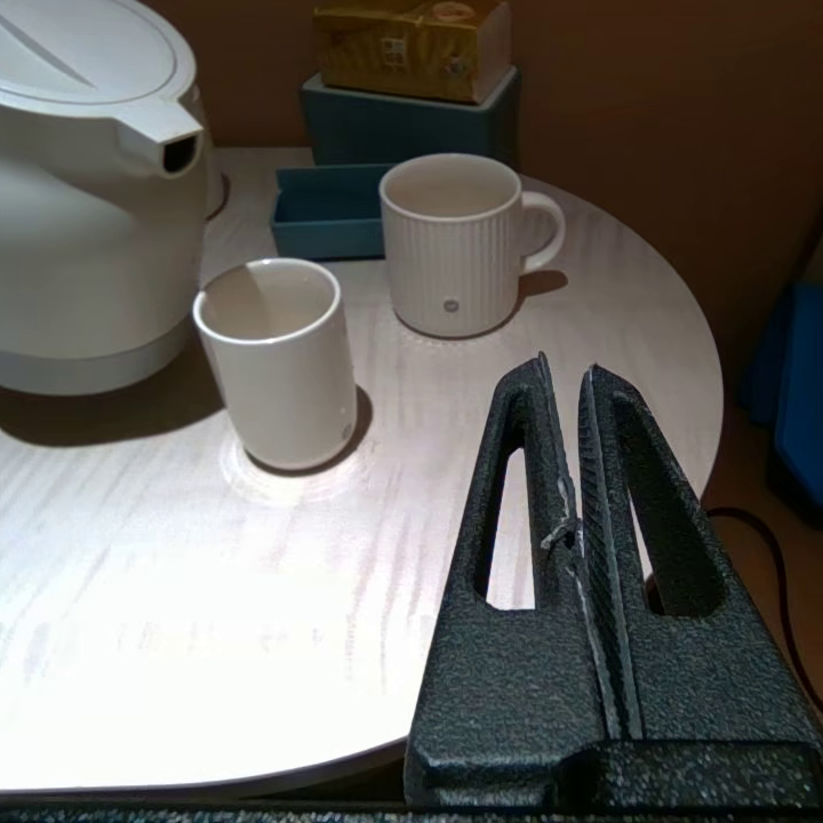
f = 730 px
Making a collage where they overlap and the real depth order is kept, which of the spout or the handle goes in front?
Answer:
the spout
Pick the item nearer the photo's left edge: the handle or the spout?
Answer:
the spout
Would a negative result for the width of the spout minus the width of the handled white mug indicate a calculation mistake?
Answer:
no
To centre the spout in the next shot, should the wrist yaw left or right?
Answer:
left
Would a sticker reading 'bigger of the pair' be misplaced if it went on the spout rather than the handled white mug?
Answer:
yes
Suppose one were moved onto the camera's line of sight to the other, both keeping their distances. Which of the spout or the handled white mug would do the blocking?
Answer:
the spout
